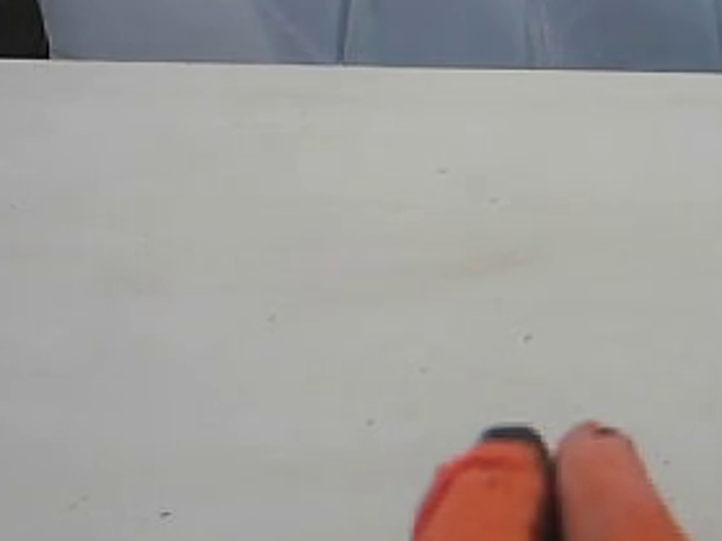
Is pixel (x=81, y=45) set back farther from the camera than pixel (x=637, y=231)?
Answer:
yes
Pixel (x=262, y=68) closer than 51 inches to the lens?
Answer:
yes
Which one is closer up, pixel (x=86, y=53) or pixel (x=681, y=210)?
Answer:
pixel (x=681, y=210)
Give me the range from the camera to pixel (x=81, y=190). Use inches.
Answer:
24.8
